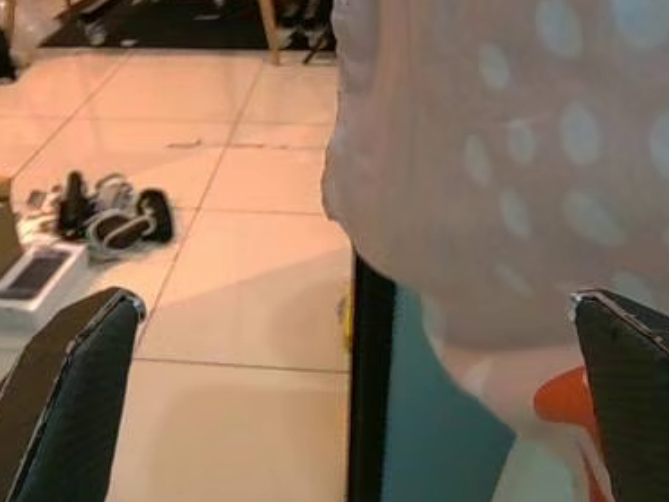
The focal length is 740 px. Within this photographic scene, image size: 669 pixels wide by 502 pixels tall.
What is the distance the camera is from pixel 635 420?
0.10 m

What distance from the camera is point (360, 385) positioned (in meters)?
0.66

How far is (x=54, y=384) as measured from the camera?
8.2 cm

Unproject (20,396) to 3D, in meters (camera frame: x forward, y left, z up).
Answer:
(0.081, 0.035, -0.016)

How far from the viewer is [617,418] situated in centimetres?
10.0

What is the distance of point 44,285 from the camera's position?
48.18 inches

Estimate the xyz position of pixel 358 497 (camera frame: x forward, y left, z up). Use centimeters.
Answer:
(74.0, -2.4, -24.4)

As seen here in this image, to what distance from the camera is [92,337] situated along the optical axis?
0.313ft

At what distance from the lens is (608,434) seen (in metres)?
0.10

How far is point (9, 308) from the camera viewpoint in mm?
1177

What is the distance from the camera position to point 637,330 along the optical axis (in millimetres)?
101

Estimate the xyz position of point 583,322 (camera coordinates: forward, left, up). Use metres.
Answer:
(0.115, -0.038, -0.011)
